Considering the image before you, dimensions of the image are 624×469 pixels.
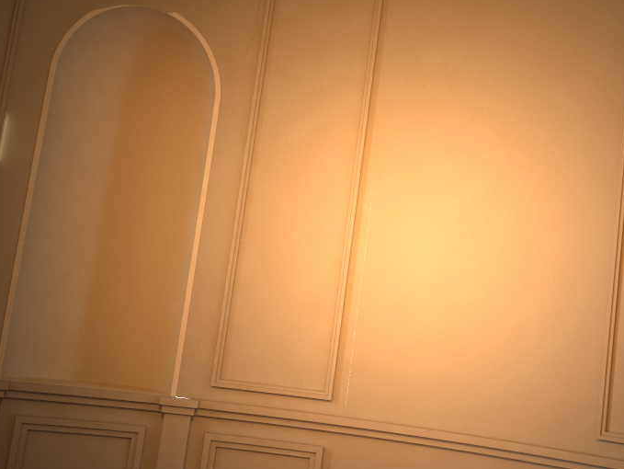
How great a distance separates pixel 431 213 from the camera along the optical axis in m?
4.72

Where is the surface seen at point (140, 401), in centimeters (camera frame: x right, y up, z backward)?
(-96, -95, -474)

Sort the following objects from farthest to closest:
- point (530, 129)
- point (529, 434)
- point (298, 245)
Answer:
point (298, 245), point (530, 129), point (529, 434)

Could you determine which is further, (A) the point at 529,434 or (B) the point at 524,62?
(B) the point at 524,62

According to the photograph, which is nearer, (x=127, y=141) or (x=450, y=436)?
(x=450, y=436)

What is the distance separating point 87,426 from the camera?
4.70 m

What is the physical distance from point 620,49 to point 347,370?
2364 millimetres

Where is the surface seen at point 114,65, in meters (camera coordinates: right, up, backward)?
(-1.23, 1.06, -5.33)

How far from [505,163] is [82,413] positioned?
9.11ft

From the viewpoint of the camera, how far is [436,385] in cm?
453

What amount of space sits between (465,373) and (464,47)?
6.32 feet

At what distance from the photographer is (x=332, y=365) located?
4715mm

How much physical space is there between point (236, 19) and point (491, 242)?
2.07 meters

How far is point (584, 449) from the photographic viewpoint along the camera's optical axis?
4055 millimetres

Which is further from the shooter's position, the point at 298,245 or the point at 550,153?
the point at 298,245

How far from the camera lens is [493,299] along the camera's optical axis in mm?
4474

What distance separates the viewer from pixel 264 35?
5.06 meters

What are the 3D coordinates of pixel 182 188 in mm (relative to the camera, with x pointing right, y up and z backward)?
(-805, 290, -5263)

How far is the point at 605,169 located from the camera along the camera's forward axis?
4.26 m

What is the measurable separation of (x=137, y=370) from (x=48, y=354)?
519mm

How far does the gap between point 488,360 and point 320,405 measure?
3.32 ft

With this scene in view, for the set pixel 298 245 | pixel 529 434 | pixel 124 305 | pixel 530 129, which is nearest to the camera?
pixel 529 434

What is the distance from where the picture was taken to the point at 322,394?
471 cm
